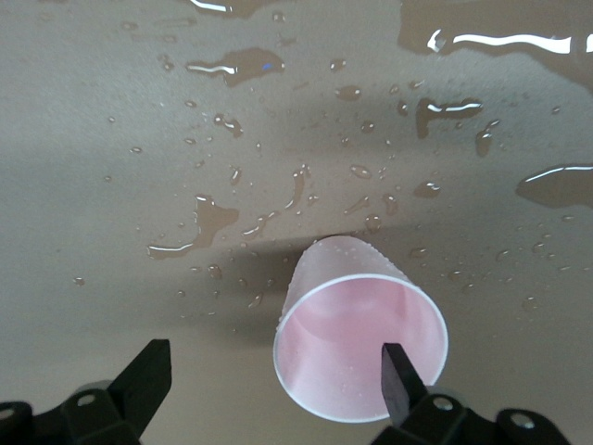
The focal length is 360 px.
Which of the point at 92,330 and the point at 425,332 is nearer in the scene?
the point at 425,332

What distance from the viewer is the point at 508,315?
0.250 meters

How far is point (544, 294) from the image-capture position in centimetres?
24.6

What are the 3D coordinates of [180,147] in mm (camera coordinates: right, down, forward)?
(-71, -47, 213)

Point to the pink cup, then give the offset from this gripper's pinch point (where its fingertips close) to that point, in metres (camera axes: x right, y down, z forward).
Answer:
(359, 336), offset (0.046, 0.004, 0.052)

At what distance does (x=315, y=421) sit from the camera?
27.8cm

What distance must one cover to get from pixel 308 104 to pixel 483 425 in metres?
0.172

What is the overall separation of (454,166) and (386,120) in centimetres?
5.1

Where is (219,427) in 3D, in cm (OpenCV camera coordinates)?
(-6.3, 15.7, 27.8)

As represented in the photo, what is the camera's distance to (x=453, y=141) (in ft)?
0.701

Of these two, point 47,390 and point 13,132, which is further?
point 47,390

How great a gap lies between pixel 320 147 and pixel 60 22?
15.6cm

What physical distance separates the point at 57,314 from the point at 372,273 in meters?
0.223

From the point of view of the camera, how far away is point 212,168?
8.54 inches

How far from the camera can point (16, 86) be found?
202 millimetres

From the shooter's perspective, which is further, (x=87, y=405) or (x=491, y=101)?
(x=491, y=101)

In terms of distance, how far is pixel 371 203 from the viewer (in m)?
0.225

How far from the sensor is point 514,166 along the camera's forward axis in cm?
21.9
